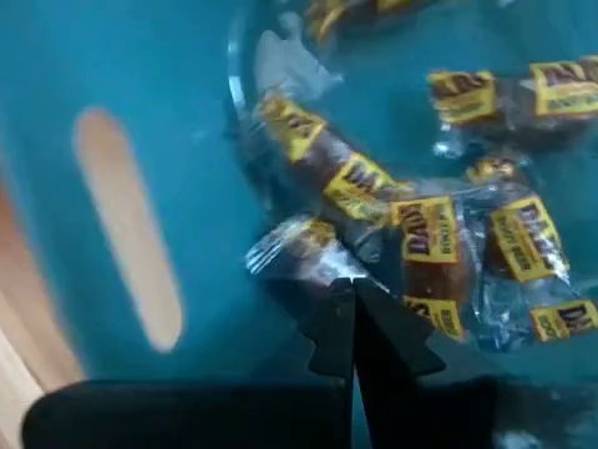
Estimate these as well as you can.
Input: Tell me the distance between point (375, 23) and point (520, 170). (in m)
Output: 0.068 meters
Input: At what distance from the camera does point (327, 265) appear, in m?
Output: 0.129 meters
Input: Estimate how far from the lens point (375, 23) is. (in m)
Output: 0.135 meters
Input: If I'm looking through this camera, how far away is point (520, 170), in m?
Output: 0.123 meters
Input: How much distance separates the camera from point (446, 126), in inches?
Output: 5.2 inches
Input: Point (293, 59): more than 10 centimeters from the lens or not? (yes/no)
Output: Yes
